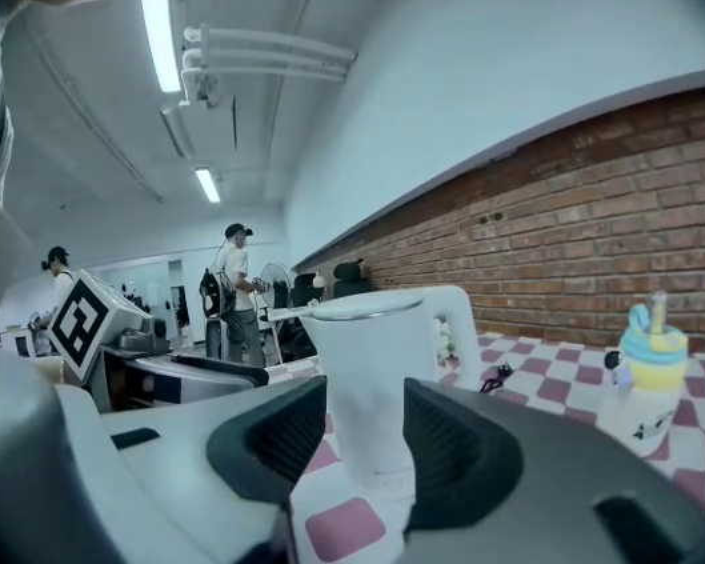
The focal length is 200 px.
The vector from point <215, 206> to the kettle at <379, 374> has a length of 5.0 m.
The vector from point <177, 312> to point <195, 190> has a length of 2.7 m.
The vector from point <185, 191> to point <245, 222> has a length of 1.5 m.
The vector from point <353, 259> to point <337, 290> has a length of 0.4 m.
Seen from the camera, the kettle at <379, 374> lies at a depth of 0.2 m.
